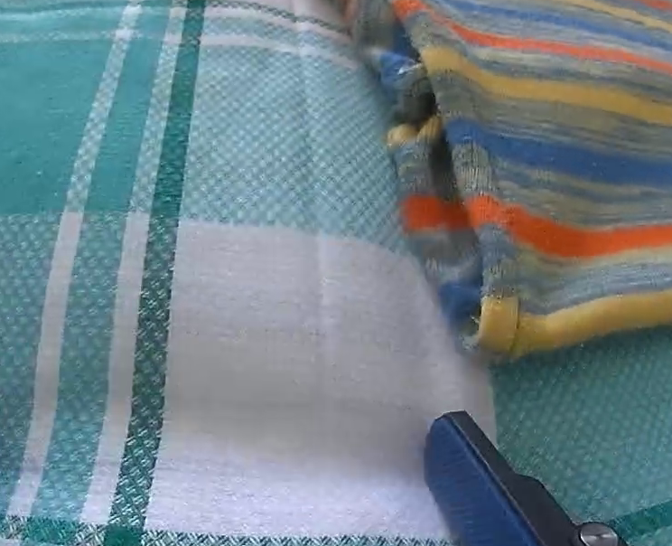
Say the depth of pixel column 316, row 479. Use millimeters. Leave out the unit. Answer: 99
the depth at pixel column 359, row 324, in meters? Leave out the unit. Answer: 0.112
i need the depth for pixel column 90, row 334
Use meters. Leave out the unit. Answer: 0.101
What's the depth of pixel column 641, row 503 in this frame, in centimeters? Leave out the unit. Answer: 10.5
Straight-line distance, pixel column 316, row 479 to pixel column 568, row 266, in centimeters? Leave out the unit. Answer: 7.8
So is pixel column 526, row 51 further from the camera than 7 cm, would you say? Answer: Yes.
